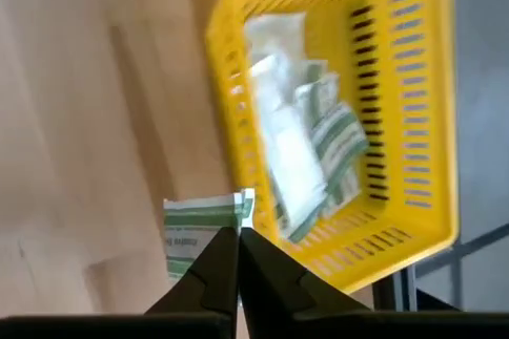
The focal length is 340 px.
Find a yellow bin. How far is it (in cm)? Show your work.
Pixel: (378, 33)
Edges: (229, 144), (454, 138)
Size in the image = sqrt((454 - 229)^2 + (144 - 138)^2) = 225 px
Physical size ≈ 11.4 cm
Depth = focal length * physical size / size in the image = 340 * 11.4 / 225 = 17.2 cm
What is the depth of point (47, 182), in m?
0.162
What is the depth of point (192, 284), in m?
0.068
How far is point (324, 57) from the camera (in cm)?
19.6
